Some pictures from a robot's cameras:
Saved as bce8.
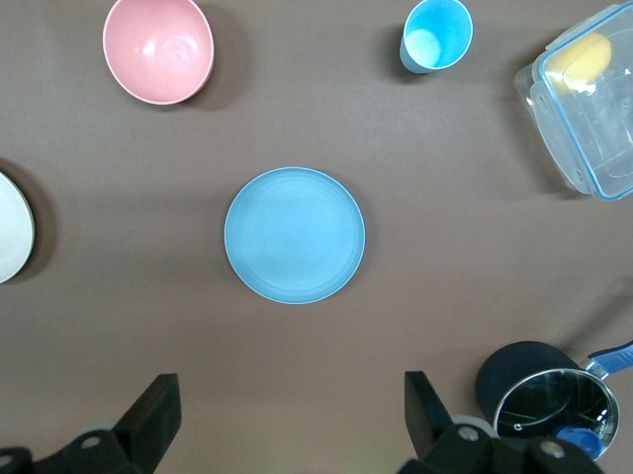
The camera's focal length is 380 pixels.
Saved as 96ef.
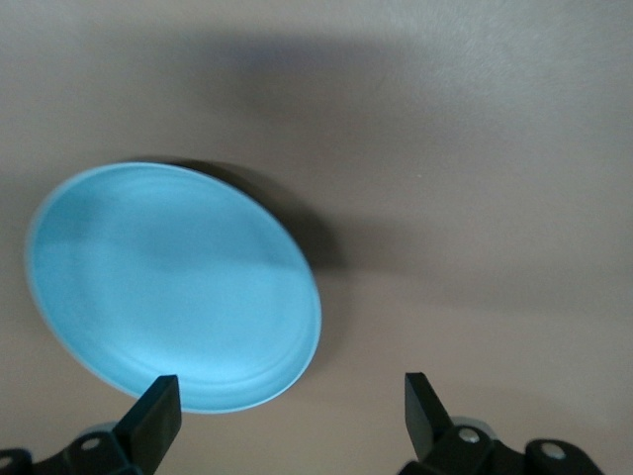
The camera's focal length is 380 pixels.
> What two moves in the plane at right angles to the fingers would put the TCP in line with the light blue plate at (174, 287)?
It needs 0.095m left and 0.010m up.
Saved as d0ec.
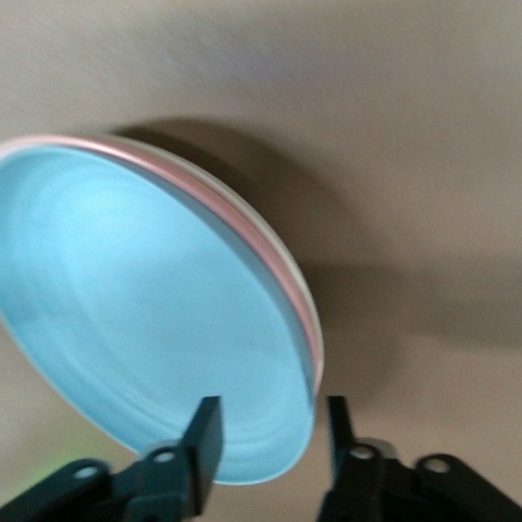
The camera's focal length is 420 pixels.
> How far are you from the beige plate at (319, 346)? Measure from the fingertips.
Looks like 0.032m.
